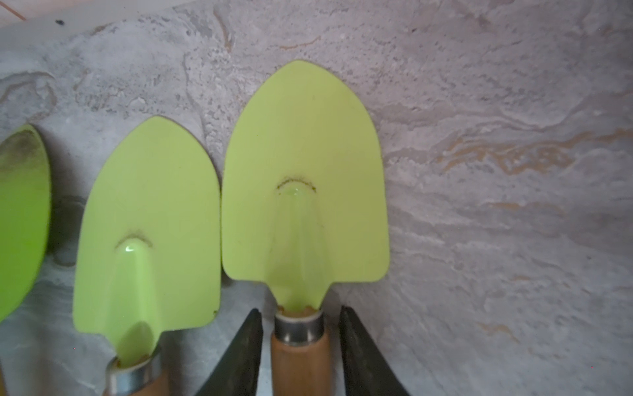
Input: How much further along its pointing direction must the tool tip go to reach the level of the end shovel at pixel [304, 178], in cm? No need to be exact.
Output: 2 centimetres forward.
